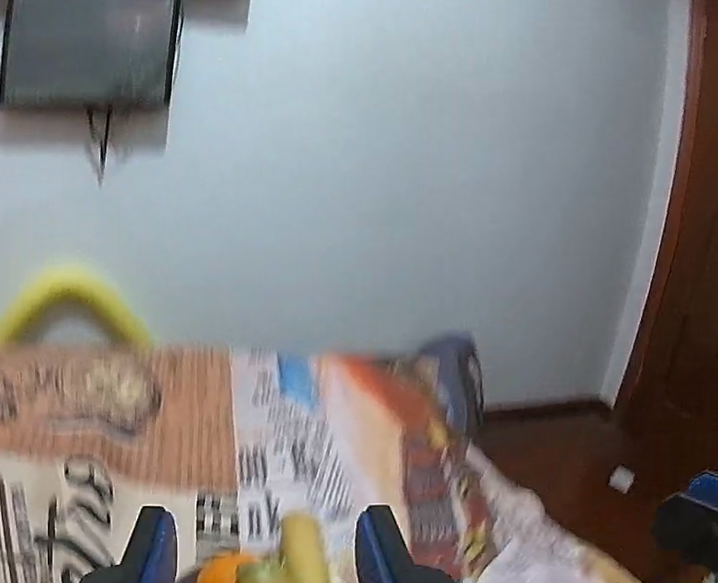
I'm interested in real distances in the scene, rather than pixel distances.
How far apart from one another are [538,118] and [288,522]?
1.657 metres

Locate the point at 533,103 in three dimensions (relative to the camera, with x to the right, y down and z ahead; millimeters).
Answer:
(584, -626, 1732)

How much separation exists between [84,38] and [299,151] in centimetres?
61.5

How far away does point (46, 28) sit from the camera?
101.0 cm

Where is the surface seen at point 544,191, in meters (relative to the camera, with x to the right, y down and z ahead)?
(0.640, -0.354, 1.853)

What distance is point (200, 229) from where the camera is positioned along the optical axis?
1384mm

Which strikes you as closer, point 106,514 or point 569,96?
point 106,514

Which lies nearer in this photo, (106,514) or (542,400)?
(106,514)

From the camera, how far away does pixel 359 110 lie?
4.866 feet

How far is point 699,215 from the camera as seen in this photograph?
192.4cm

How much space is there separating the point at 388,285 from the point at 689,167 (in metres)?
1.370

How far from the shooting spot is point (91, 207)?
1244 millimetres

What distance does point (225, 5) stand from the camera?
1247 mm

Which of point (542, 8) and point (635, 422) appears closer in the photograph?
point (542, 8)

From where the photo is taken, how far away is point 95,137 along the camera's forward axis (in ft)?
3.946

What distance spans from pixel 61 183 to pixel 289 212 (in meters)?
0.590

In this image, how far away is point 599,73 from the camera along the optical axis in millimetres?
1830

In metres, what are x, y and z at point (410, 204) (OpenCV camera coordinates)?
(0.154, -0.255, 1.633)

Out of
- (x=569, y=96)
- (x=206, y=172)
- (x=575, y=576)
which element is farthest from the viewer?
(x=569, y=96)

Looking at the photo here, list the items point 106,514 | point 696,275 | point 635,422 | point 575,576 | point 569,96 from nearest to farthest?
point 106,514 → point 575,576 → point 569,96 → point 696,275 → point 635,422

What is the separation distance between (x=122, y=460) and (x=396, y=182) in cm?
122.8

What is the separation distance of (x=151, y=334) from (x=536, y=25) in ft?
5.023

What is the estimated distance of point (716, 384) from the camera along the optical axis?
1.836 metres
